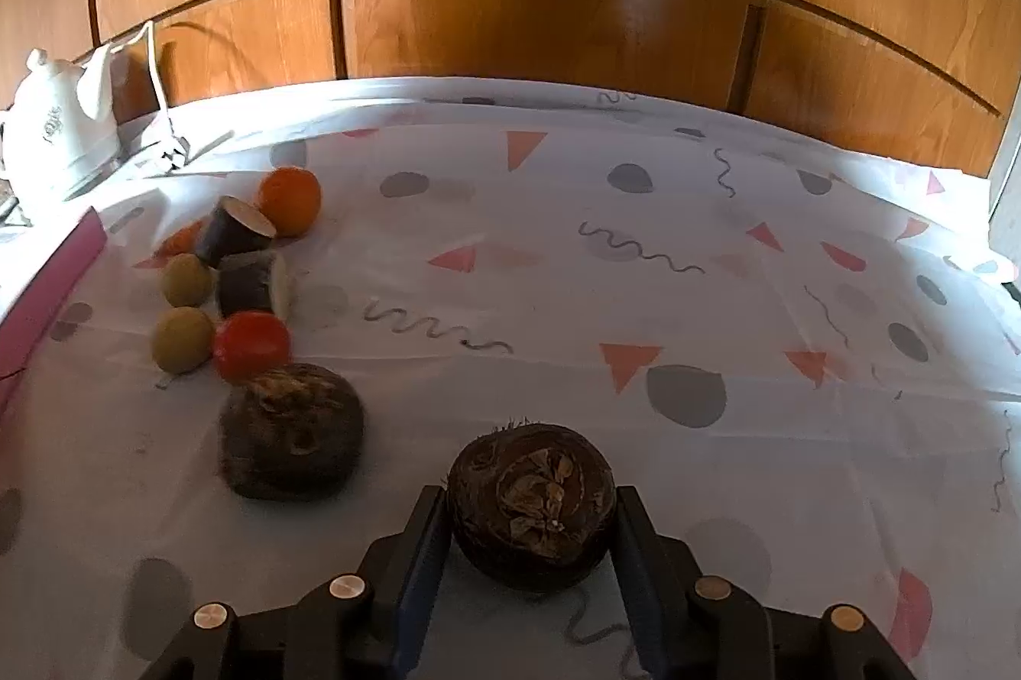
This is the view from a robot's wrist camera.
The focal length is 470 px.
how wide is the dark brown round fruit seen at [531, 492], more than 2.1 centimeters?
yes
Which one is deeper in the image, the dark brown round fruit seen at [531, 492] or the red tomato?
the red tomato
